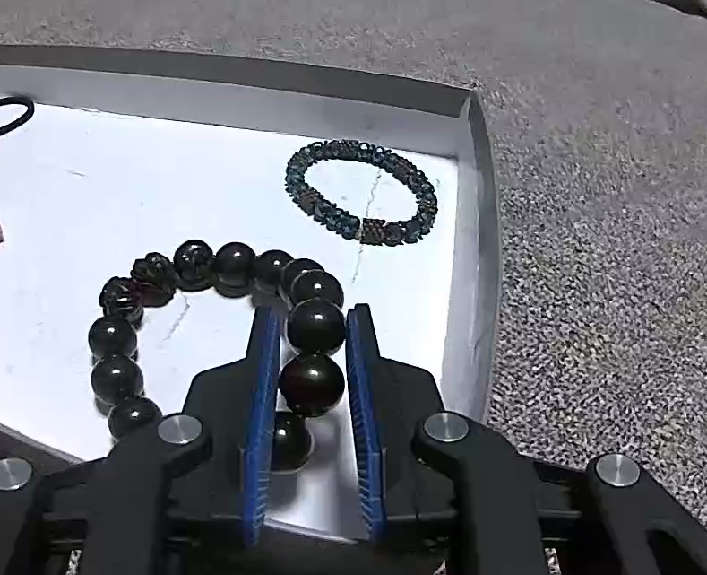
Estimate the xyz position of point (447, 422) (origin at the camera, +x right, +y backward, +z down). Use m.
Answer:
(0.015, -0.083, 0.021)

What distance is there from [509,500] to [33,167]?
0.240 m

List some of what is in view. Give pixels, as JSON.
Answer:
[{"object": "black bead bracelet", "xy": [218, 263]}]

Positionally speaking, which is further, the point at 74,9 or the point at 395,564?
the point at 74,9

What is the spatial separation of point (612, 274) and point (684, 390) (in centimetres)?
5.8

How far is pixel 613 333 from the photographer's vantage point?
17.9 cm

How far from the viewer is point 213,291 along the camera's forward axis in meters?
0.178

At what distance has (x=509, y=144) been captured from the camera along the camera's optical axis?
0.264 meters

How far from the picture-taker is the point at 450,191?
0.738 ft

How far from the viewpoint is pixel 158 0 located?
15.00 inches

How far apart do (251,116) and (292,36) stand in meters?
0.126

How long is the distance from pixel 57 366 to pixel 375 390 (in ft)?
0.357

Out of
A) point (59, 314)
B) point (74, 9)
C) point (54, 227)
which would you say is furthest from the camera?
point (74, 9)

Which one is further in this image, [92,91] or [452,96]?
[92,91]

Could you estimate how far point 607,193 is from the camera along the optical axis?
240mm

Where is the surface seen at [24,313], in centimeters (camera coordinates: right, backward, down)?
(-10.9, -16.2, 1.3)

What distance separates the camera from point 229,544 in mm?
68

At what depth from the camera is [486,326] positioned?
13.8 cm
